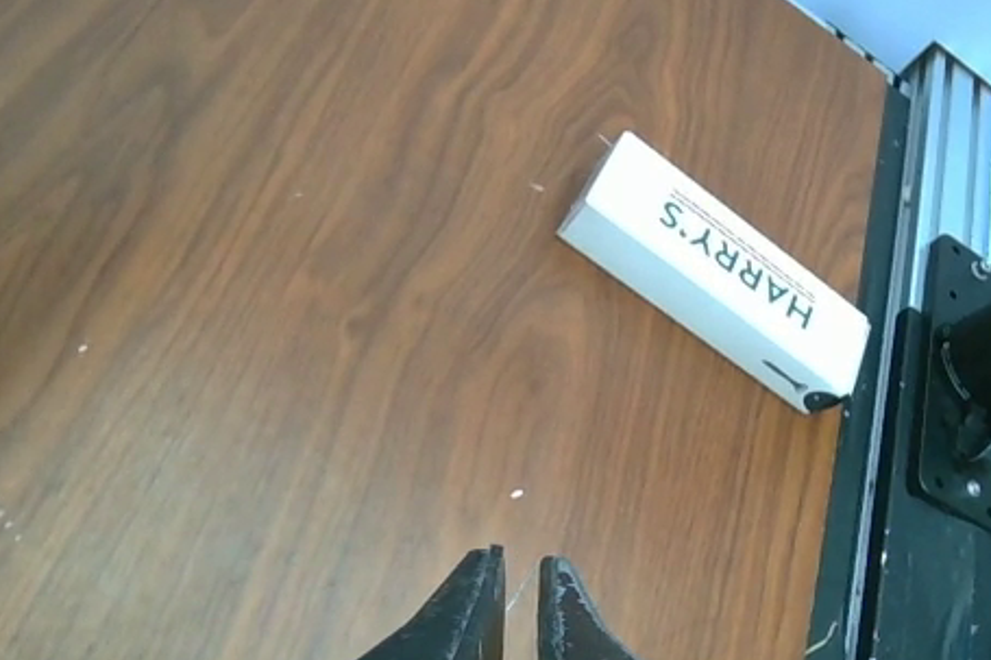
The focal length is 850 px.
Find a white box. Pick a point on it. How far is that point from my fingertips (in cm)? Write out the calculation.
Where the fingertips would meet: pixel (520, 574), depth ≈ 14.8 cm
White box: pixel (643, 221), depth ≈ 40.5 cm
Forward = object depth - fingertip depth = 40.5 - 14.8 = 25.7 cm
Right of the fingertips ≈ 4.5 cm
Down from the fingertips ≈ -12.6 cm
Distance = sqrt(forward^2 + right^2 + down^2) = sqrt(25.7^2 + 4.5^2 + (-12.6)^2) = 29.0 cm
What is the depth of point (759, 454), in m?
0.436
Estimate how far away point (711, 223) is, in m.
0.426
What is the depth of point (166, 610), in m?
0.289
